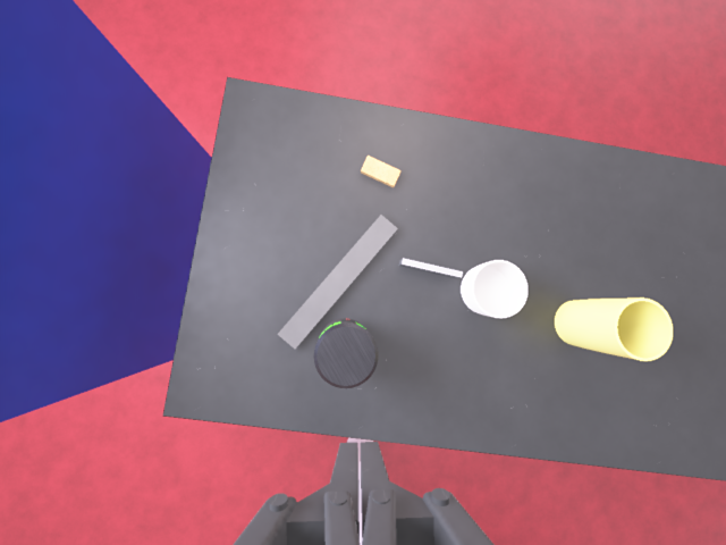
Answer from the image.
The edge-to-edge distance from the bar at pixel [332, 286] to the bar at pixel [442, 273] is 3.3cm.
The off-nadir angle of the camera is 6°.
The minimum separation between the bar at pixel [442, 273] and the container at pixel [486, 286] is 0.9cm.
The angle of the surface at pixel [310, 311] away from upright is 90°.
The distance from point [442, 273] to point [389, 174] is 16.9cm.
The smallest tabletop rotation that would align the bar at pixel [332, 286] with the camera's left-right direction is 50°.
